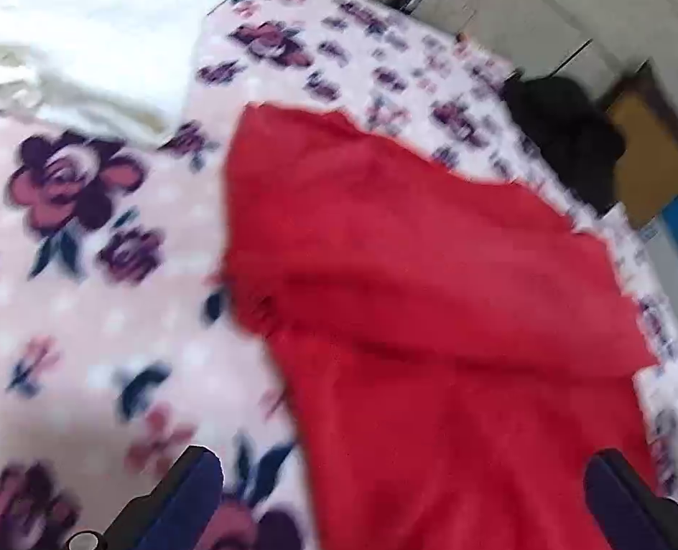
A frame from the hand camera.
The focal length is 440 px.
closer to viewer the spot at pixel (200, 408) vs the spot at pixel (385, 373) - the spot at pixel (200, 408)
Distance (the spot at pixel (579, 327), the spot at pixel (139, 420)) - 0.296 m
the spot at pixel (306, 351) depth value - 0.190 m
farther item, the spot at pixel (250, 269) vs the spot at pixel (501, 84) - the spot at pixel (501, 84)
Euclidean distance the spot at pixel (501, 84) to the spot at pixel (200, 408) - 0.624 m
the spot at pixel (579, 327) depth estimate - 0.295 m
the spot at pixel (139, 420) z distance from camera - 0.152 m
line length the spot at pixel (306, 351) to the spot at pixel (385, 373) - 0.041 m
